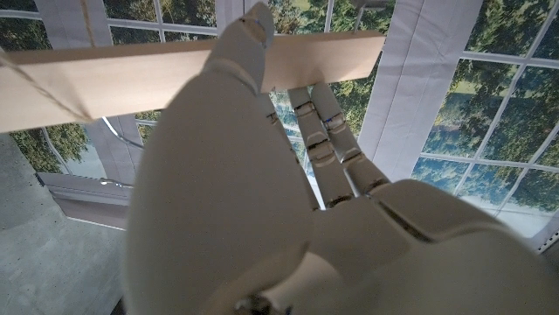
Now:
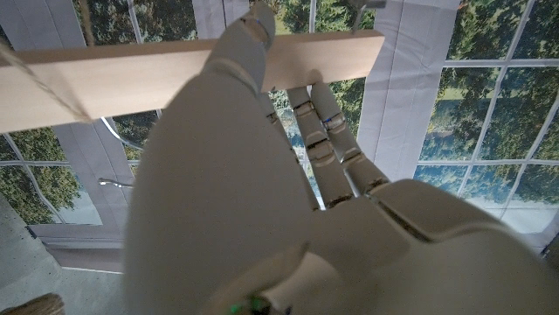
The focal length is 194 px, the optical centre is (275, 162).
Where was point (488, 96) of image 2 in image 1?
[501, 94]
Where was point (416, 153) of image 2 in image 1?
[419, 144]
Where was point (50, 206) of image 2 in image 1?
[58, 156]
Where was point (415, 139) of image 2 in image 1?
[421, 130]
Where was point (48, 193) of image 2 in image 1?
[57, 143]
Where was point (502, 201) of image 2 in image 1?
[498, 203]
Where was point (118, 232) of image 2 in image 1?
[121, 190]
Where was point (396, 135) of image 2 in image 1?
[402, 123]
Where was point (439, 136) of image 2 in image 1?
[446, 129]
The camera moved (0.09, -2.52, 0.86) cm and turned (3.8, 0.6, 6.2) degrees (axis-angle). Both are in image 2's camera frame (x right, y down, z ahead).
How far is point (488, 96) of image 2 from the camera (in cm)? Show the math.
In image 1: (501, 94)
Lens distortion: small, but non-square pixels can throw off triangulation
Depth by eye ≈ 41.6 cm
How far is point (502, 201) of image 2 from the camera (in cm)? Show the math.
In image 1: (498, 203)
Lens distortion: small
Without the rotation = (498, 203) rotated by (-3.8, -0.6, -6.2) degrees = (500, 192)
Shift in y = 192 − 201 = -9 px, too small to triangulate
Depth by eye ≈ 50.9 cm
